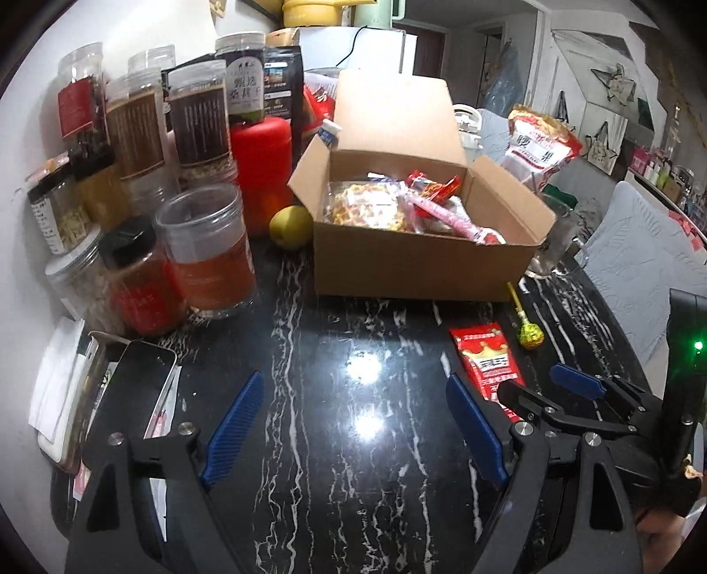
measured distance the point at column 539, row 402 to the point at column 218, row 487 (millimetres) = 225
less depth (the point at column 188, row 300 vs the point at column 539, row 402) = point at column 539, row 402
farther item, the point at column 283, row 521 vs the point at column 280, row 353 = point at column 280, row 353
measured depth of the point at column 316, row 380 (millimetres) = 216
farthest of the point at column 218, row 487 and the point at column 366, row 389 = point at column 366, row 389
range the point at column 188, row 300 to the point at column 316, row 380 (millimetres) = 150
